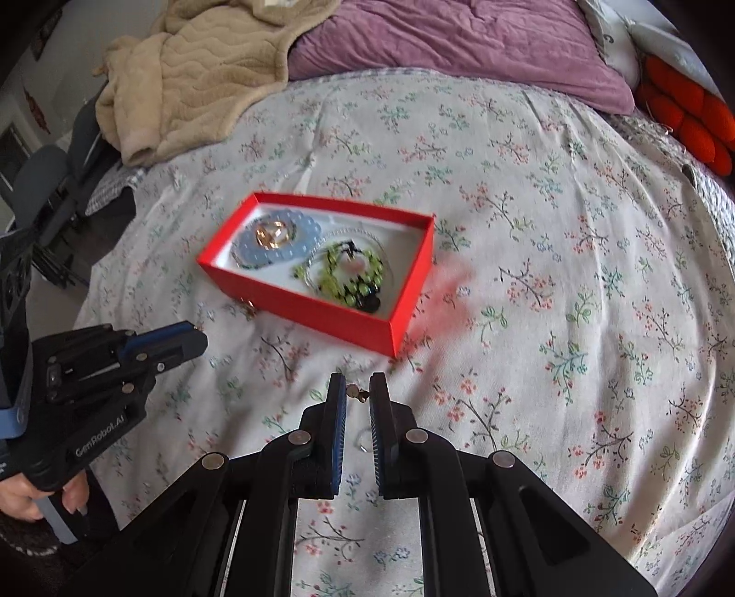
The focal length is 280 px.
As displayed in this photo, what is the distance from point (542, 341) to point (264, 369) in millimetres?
223

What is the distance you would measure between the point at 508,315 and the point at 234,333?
236mm

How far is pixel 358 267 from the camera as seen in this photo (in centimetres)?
20.2

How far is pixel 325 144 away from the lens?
33.6 cm

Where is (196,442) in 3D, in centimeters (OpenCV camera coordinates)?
(-14.2, 11.5, 19.7)

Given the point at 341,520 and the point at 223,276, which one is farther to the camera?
the point at 223,276

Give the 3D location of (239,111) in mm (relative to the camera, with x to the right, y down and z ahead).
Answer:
(-232, -384, 409)

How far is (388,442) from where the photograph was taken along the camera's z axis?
0.247 feet

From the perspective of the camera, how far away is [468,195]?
0.853 ft

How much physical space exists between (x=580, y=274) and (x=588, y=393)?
0.351 feet

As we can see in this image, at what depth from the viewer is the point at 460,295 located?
21.5 cm

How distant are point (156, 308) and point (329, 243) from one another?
0.768 ft

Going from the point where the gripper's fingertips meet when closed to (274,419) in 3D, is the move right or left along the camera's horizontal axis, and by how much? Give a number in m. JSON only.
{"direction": "left", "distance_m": 0.065}

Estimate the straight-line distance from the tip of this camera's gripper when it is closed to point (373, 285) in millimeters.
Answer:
73

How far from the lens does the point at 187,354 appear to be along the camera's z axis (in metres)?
0.148

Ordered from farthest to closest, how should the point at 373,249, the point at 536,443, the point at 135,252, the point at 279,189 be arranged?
the point at 135,252 → the point at 279,189 → the point at 373,249 → the point at 536,443

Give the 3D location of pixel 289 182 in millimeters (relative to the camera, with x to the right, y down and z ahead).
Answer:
(-89, -161, 322)

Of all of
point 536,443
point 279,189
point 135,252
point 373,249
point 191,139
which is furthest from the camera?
point 191,139

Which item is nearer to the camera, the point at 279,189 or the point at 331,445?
the point at 331,445

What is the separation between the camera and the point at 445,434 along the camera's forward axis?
168 mm

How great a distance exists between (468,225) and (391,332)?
0.481 ft

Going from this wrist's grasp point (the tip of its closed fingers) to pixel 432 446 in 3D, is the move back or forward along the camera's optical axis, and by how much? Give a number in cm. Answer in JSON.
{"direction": "back", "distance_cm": 5.9}

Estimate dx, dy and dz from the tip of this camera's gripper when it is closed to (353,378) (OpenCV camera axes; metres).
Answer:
(-0.005, 0.013, 0.073)

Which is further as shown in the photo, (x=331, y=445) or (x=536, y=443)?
(x=536, y=443)

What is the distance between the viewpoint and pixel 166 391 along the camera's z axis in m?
0.221

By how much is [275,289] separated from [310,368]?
6.8 cm

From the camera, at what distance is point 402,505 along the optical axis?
15.2 centimetres
